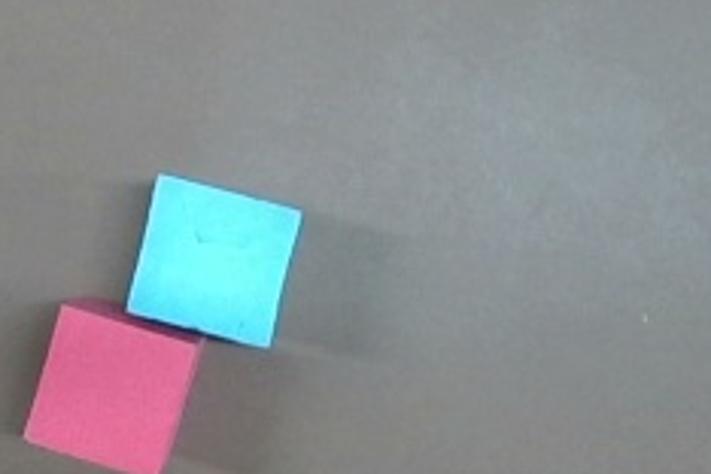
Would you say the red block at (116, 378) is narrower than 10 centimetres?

Yes

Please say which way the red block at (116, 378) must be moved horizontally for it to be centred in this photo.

Right

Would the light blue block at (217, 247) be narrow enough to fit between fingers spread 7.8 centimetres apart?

Yes

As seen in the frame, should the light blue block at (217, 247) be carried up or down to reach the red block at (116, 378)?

Down

